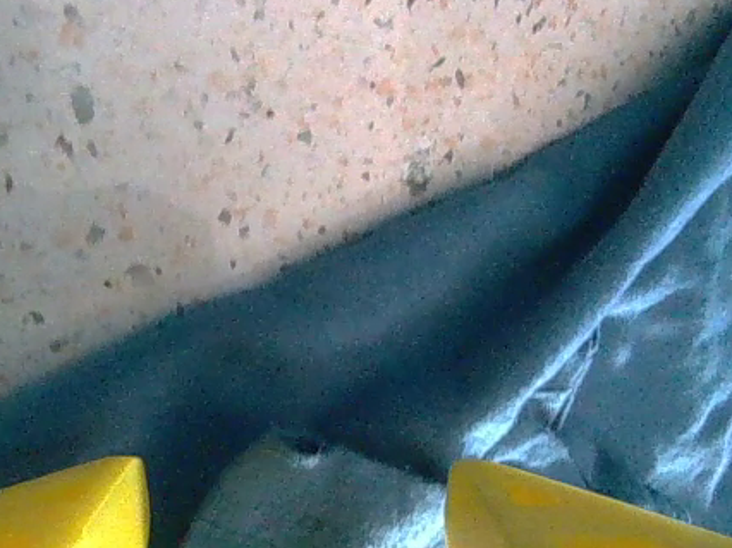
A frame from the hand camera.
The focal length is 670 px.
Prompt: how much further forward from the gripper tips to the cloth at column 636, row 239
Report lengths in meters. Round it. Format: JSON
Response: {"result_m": 0.05}

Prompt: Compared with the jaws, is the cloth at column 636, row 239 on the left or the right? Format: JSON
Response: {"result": "right"}

